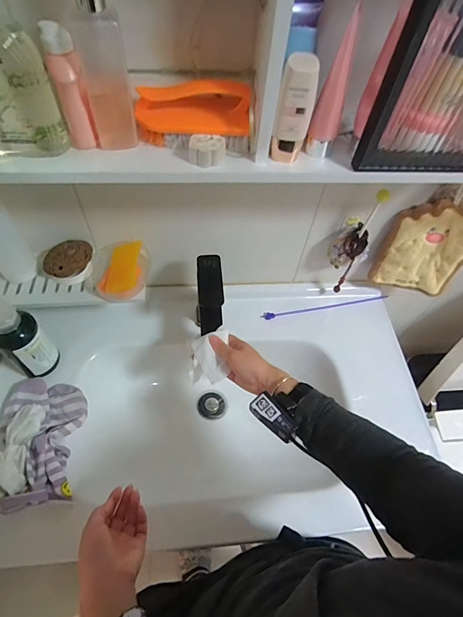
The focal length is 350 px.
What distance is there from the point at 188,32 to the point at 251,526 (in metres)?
0.68

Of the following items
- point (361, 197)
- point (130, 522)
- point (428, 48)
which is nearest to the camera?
point (428, 48)

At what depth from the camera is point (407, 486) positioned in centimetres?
36.0

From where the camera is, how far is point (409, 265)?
0.70 meters

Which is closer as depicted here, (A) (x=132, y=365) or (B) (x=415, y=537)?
(B) (x=415, y=537)

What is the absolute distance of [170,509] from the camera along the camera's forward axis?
56.8 centimetres

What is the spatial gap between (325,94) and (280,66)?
0.241 feet

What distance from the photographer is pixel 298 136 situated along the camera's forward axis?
409 mm

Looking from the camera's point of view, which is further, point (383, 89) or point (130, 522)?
point (130, 522)

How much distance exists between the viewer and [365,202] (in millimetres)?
601

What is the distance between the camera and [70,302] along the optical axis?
23.95 inches

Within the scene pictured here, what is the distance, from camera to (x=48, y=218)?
57.9cm

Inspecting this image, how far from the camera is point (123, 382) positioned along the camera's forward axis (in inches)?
29.74

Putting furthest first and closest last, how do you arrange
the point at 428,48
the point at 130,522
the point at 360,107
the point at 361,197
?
the point at 361,197, the point at 130,522, the point at 360,107, the point at 428,48

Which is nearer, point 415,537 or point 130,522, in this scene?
point 415,537

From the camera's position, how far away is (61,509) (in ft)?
1.74

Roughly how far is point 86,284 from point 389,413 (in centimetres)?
60.3

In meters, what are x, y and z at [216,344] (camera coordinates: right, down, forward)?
(-0.025, 0.060, 0.591)

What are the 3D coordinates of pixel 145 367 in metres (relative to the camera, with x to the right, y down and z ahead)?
(-0.189, 0.130, 0.777)

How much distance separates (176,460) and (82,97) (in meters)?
0.65

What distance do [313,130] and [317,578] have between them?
440mm

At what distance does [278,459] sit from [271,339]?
0.25m

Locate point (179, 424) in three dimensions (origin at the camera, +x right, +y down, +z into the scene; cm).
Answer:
(-11.2, 25.2, 76.7)
